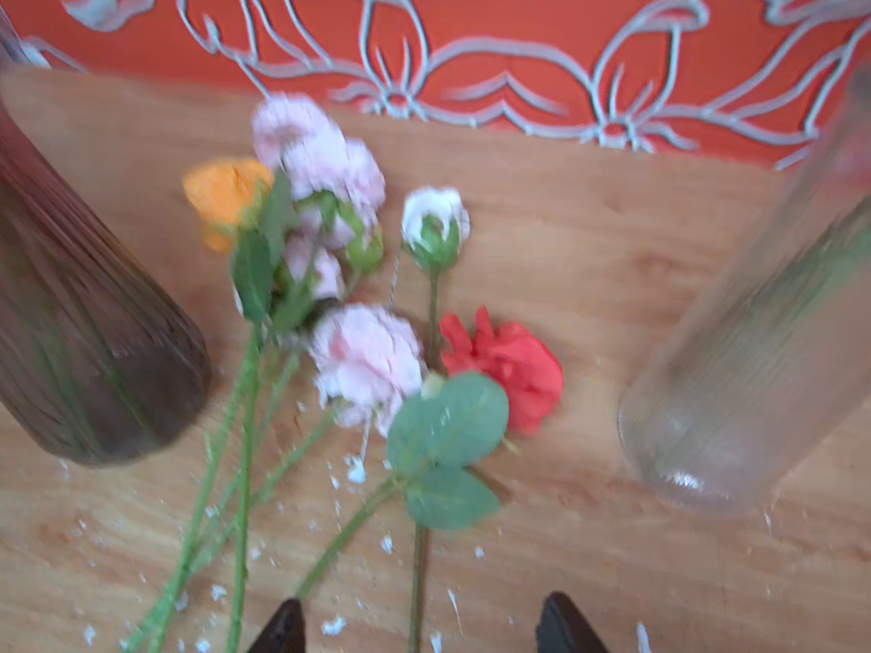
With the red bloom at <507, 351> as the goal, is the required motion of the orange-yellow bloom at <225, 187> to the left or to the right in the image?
Right
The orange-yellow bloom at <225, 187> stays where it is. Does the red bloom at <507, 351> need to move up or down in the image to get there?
Up
